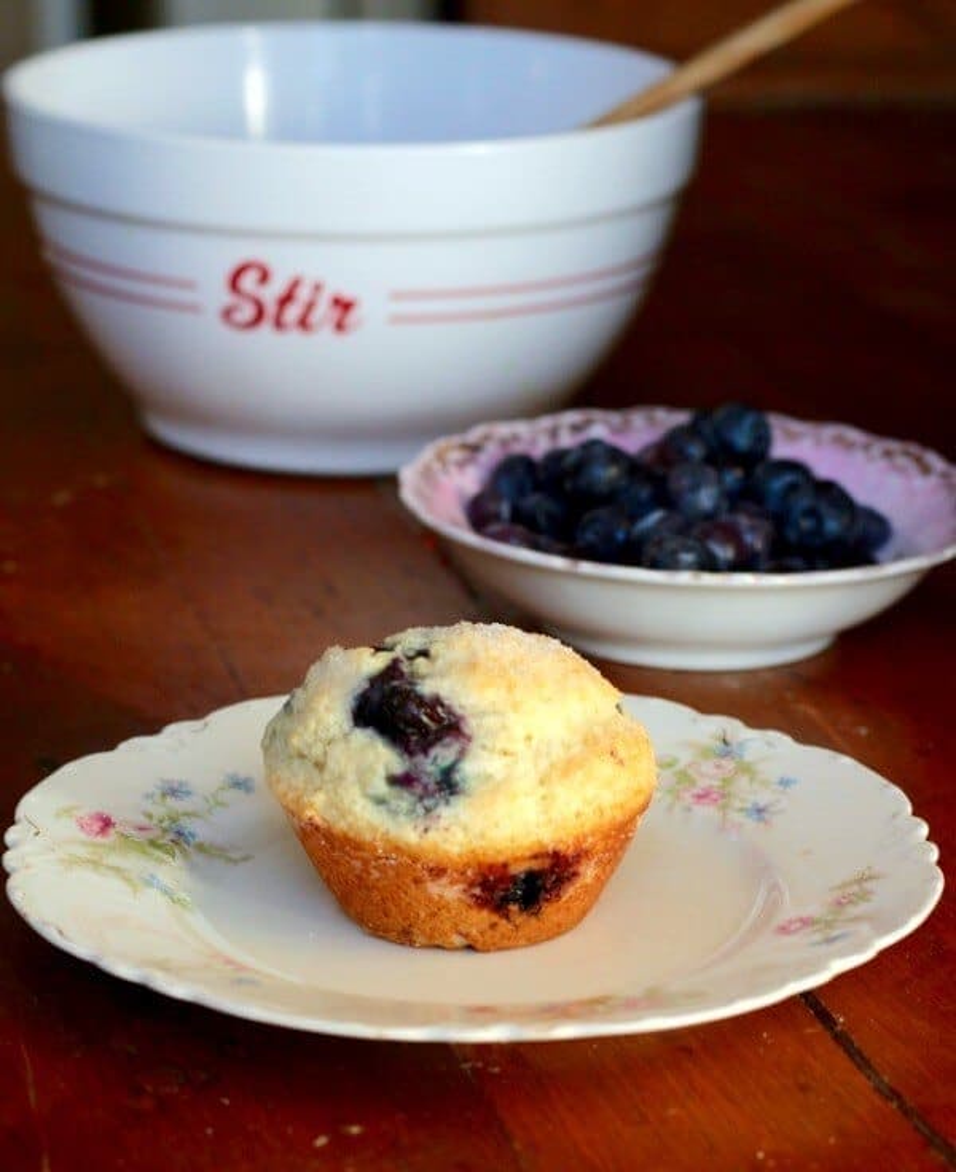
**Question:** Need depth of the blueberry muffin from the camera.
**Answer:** 23.9 in.

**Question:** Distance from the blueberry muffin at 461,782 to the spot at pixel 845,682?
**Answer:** 7.9 in.

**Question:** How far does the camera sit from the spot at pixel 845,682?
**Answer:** 30.9 in.

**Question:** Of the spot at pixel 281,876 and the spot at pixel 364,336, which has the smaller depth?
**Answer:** The spot at pixel 281,876.

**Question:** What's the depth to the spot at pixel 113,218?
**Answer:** 35.1 in.

